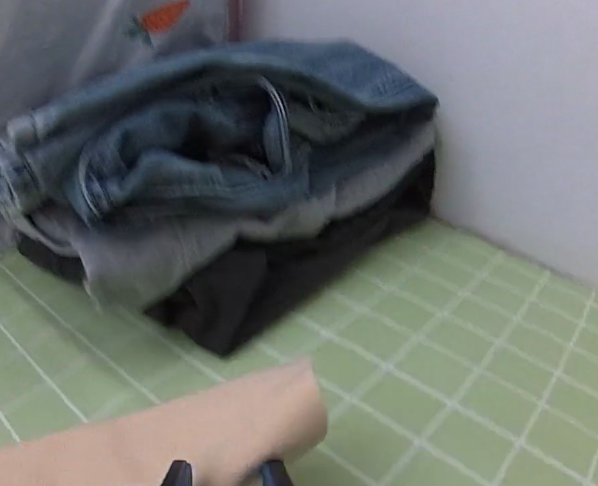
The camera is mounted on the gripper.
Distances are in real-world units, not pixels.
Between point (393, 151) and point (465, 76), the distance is 0.109 metres.
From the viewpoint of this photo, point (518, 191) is 0.436 metres away.
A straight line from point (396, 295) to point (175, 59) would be 0.229 metres long.
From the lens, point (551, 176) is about 0.409 metres away.
